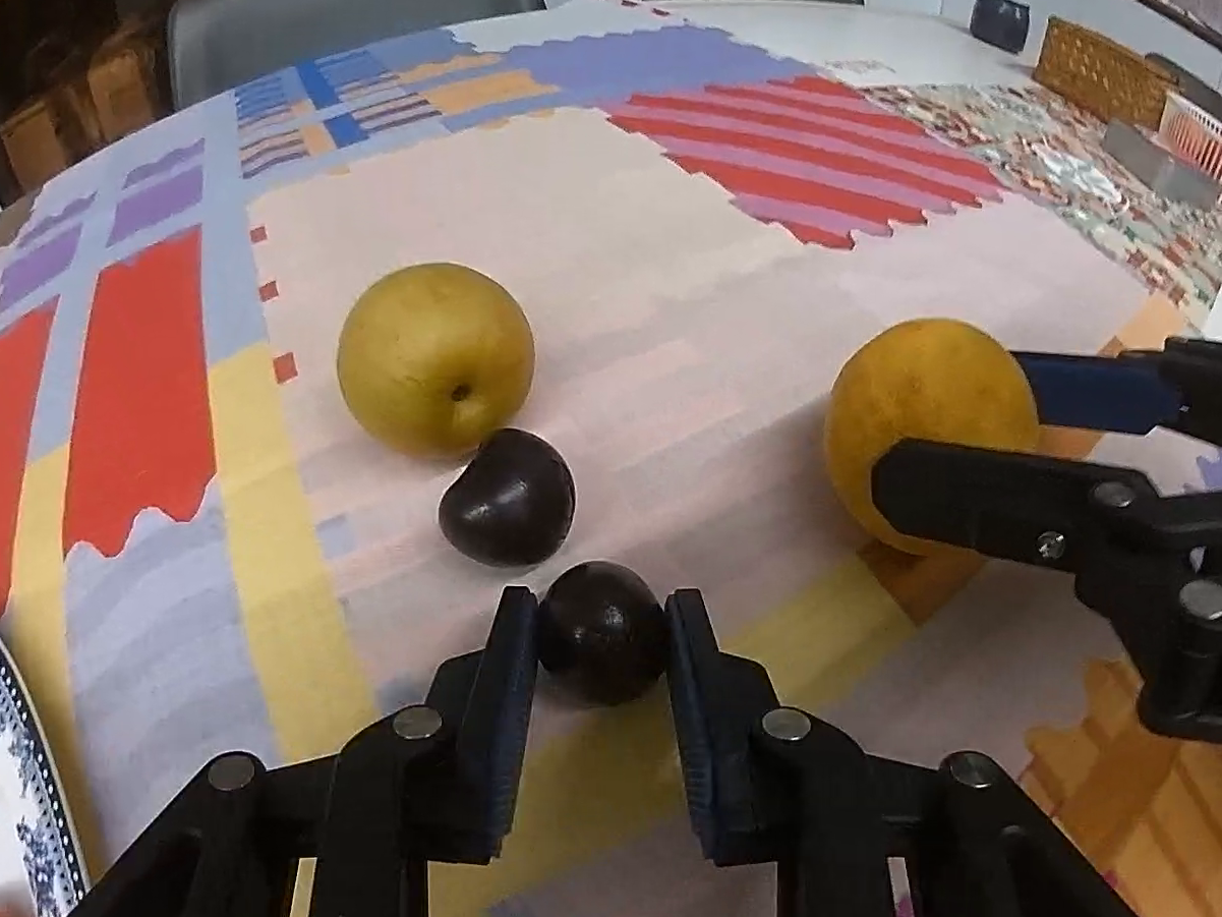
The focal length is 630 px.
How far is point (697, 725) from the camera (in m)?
0.080
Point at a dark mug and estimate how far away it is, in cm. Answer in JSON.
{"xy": [1000, 20], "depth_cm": 57.8}
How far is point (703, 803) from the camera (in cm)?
7.2
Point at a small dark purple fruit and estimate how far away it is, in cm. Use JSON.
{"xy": [604, 636], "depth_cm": 10.5}
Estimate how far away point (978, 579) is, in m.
0.135
